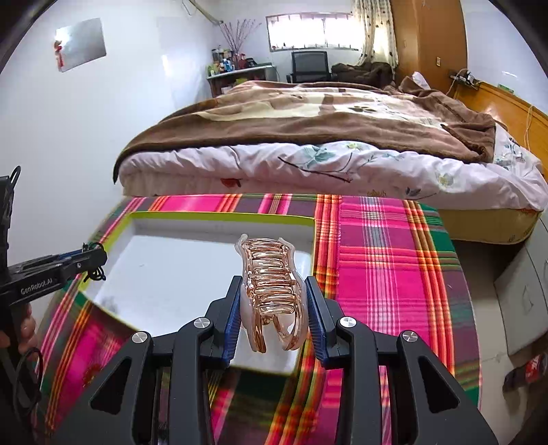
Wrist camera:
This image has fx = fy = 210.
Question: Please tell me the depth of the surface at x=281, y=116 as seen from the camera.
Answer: It's about 0.753 m away.

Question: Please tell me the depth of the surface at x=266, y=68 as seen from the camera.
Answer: It's about 1.876 m away.

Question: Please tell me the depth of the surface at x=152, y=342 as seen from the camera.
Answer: It's about 0.064 m away.

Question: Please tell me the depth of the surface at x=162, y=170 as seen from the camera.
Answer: It's about 0.619 m away.

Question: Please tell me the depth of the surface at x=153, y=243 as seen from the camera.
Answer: It's about 0.267 m away.

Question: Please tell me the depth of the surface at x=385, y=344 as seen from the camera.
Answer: It's about 0.066 m away.

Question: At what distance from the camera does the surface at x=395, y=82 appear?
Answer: About 1.665 m from the camera.

